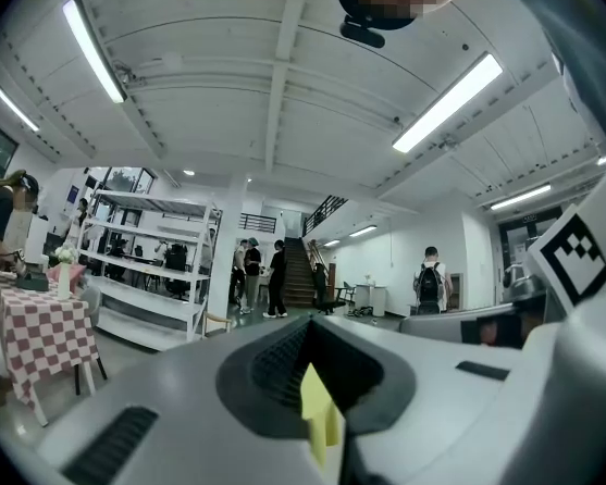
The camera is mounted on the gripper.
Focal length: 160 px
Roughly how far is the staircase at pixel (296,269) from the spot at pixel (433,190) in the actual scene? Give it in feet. Measured point to point, the staircase at pixel (296,269) and the spot at pixel (433,190) are 13.2 feet apart.
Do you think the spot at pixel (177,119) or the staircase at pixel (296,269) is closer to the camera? In the comparison between the spot at pixel (177,119) and the staircase at pixel (296,269), the closer to the camera is the spot at pixel (177,119).
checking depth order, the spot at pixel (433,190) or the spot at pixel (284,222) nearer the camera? Comparing the spot at pixel (433,190) and the spot at pixel (284,222), the smaller distance from the camera belongs to the spot at pixel (433,190).
